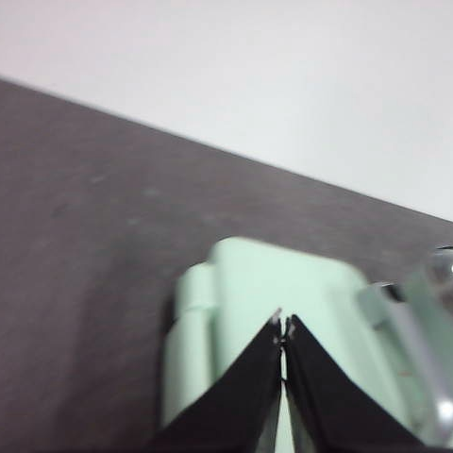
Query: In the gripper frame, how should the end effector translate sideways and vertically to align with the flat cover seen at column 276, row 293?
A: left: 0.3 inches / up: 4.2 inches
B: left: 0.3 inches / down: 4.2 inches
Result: B
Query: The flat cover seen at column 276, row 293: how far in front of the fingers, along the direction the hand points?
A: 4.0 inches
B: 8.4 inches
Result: B
